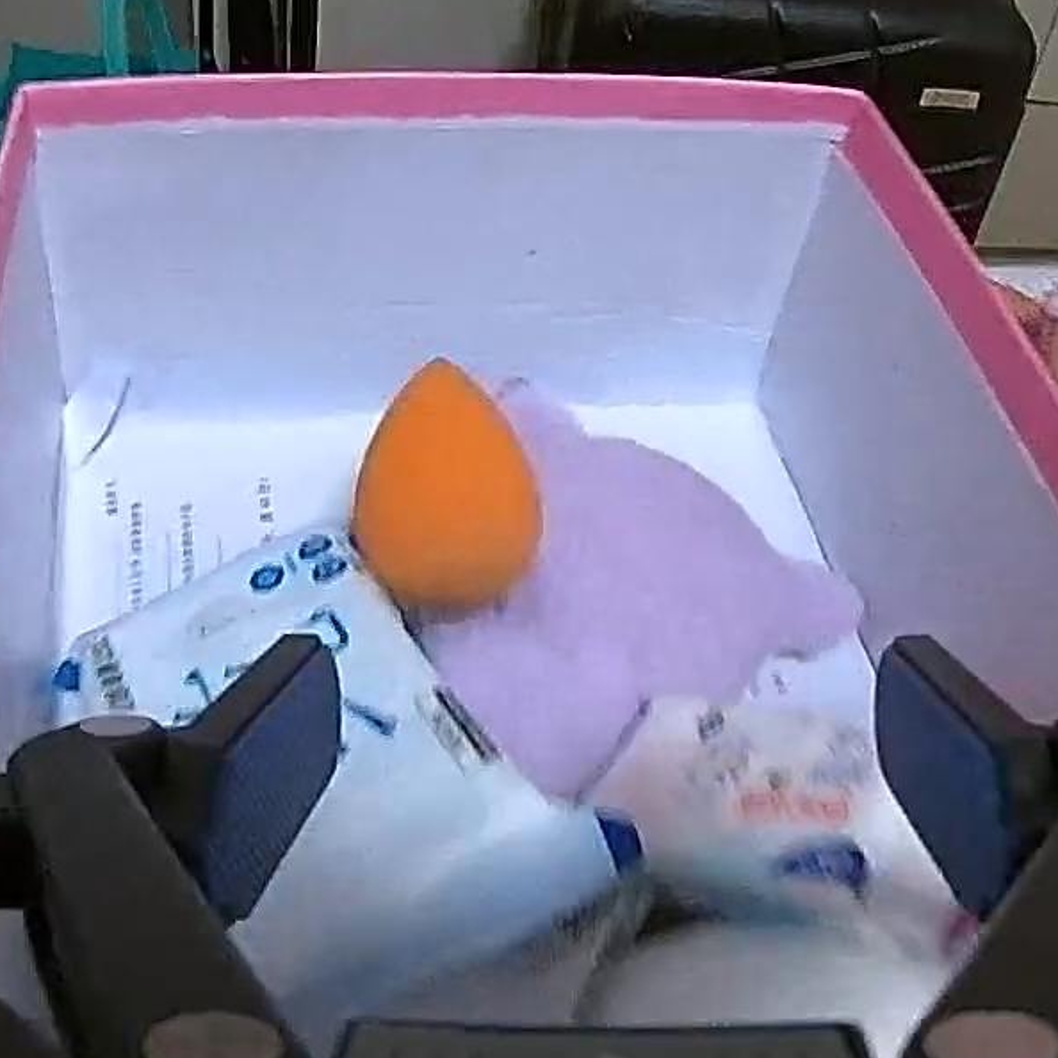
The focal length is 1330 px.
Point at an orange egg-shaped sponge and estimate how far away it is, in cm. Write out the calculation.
Location: (446, 501)
Edge pixels: (375, 429), (523, 578)
Size in the image = sqrt((523 - 375)**2 + (578 - 429)**2) = 210 px
True size ~ 4.7 cm
Distance from the camera = focal length * true size / size in the image = 1330 * 4.7 / 210 = 29.8 cm
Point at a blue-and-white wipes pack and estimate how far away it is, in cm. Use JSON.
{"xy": [417, 814], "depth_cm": 21.6}
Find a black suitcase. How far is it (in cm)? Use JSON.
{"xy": [782, 11], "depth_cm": 89.8}
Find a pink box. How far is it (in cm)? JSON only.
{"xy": [401, 91], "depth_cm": 29.9}
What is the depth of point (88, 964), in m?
0.07
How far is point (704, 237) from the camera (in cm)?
34.4
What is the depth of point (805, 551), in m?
0.35
